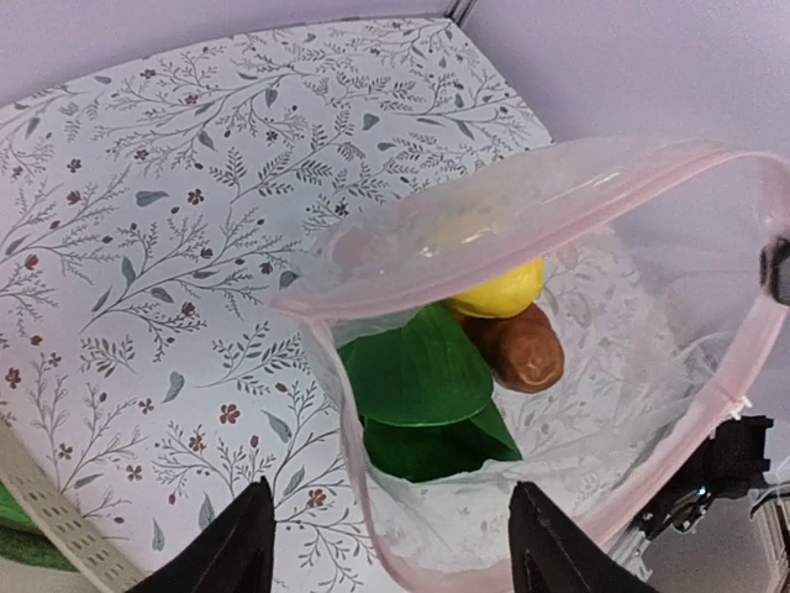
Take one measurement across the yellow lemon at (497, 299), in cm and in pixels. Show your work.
True size ~ 5.5 cm
Edge pixels: (466, 314), (543, 279)
Size in pixels = sqrt((543 - 466)**2 + (314 - 279)**2) = 85 px
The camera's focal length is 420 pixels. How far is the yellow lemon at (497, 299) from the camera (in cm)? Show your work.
Distance from the camera = focal length * true size / size in pixels = 420 * 5.5 / 85 = 27.2 cm
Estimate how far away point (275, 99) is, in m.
0.43
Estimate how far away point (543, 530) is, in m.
0.07
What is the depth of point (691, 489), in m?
0.37
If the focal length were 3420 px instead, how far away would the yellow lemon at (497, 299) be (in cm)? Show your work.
Distance from the camera = focal length * true size / size in pixels = 3420 * 5.5 / 85 = 221.3 cm
